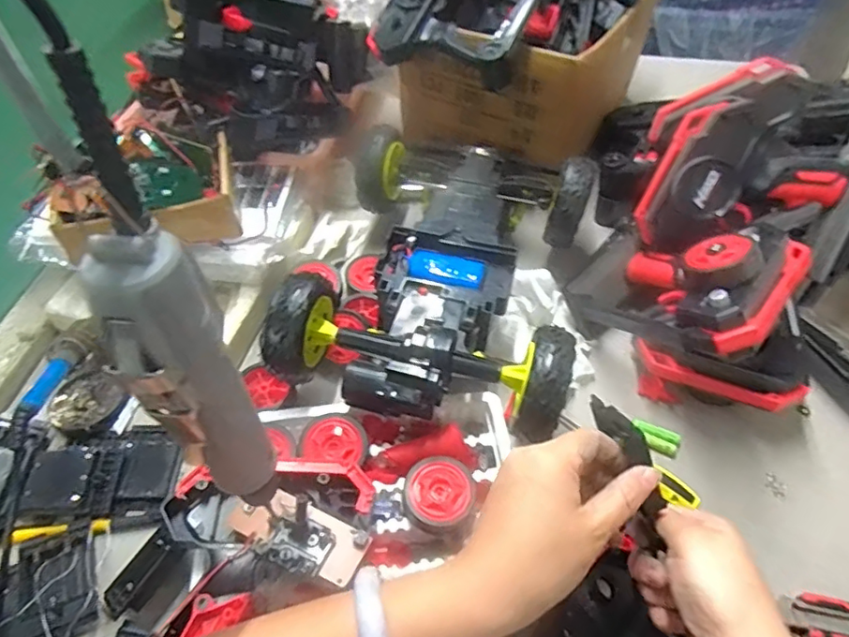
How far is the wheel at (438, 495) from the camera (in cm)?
44.7
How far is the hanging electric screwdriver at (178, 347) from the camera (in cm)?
23.5
